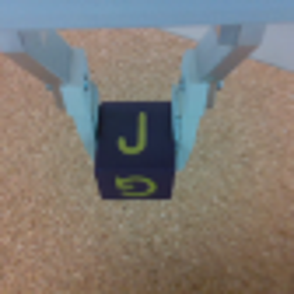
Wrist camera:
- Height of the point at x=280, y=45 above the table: 2.5 cm
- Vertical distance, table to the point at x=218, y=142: 0.0 cm
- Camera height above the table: 32.7 cm
